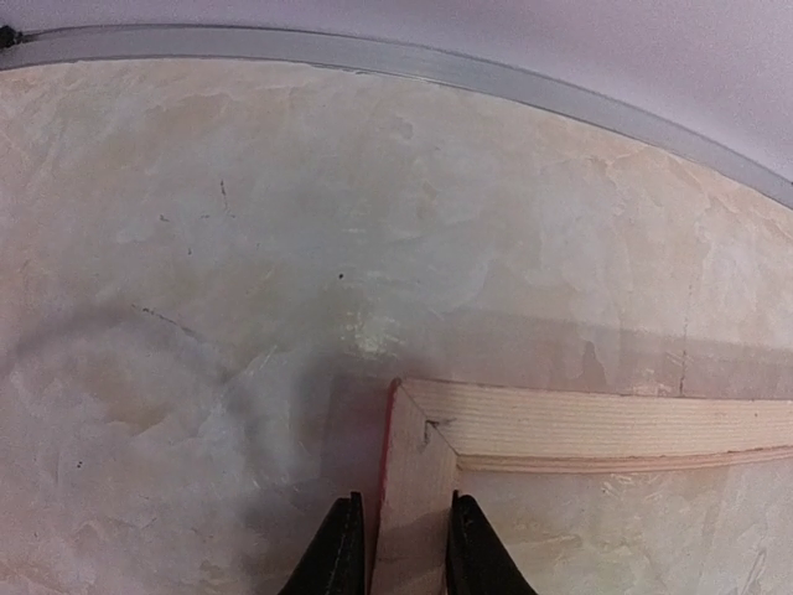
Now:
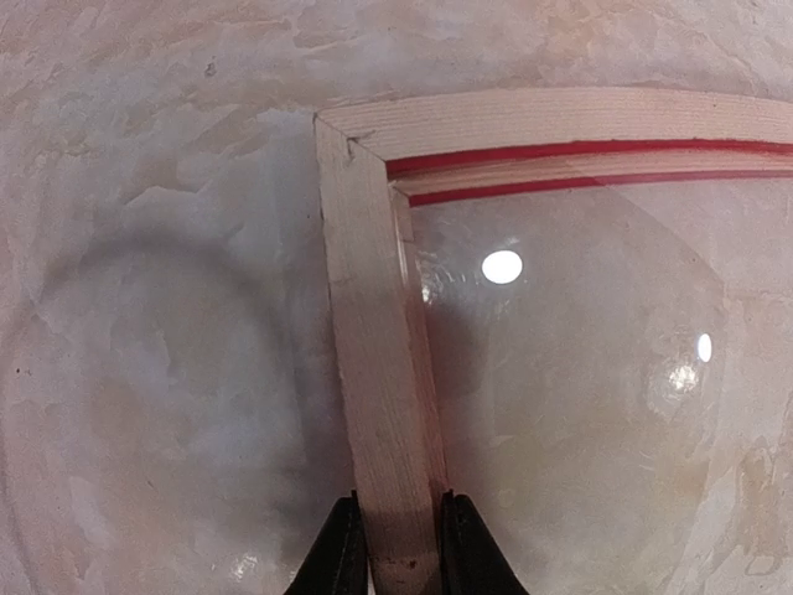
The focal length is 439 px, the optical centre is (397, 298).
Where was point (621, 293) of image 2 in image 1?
out of view
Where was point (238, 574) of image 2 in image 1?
out of view
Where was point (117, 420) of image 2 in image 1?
out of view
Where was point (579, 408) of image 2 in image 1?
out of view
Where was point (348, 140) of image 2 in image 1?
moved
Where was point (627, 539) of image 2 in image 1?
out of view
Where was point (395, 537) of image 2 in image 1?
moved
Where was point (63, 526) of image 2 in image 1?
out of view
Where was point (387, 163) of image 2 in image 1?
moved
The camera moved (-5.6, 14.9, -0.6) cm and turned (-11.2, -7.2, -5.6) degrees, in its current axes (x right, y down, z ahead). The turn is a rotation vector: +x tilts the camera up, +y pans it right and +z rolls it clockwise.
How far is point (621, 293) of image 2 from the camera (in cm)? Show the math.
In image 1: out of view, so can't triangulate
Depth by eye ≈ 10.6 cm
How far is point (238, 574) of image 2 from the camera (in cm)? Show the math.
In image 1: out of view, so can't triangulate
Depth by eye ≈ 10.2 cm
